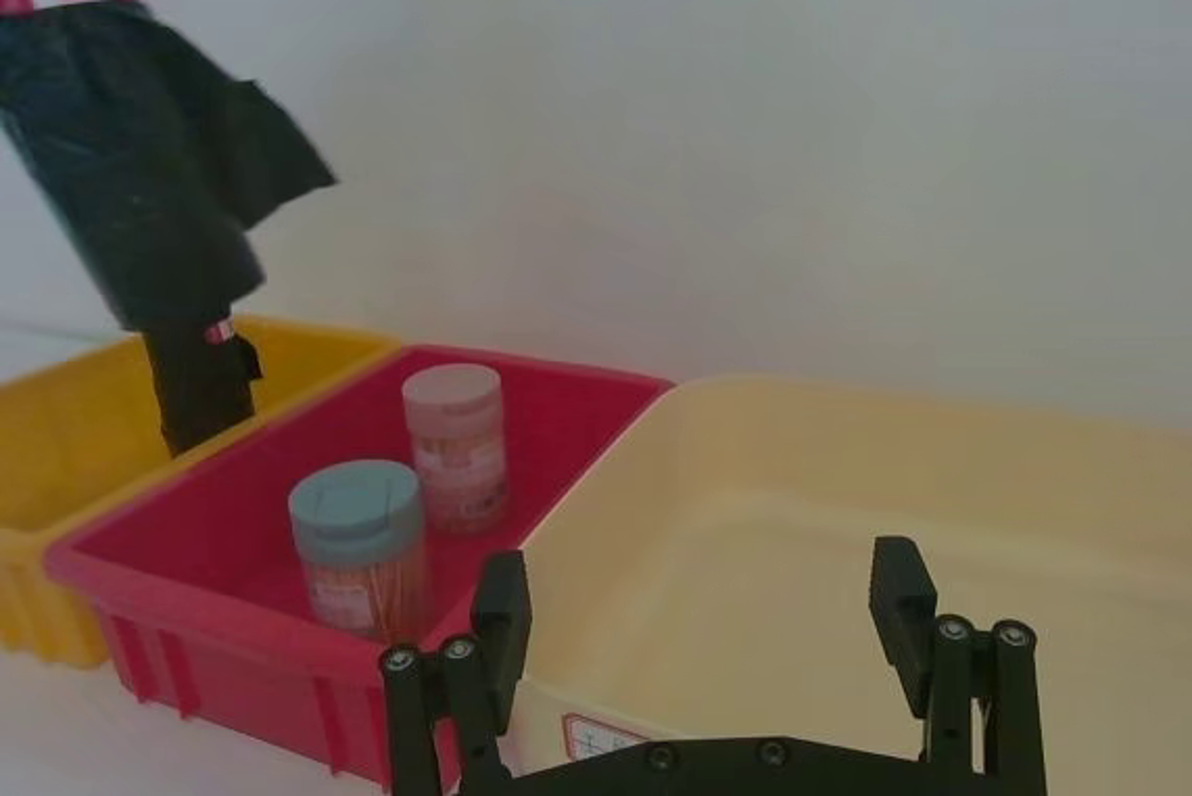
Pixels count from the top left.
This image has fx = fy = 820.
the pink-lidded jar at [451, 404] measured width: 4 cm
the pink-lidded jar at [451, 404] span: 8 cm
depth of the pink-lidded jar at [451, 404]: 40 cm
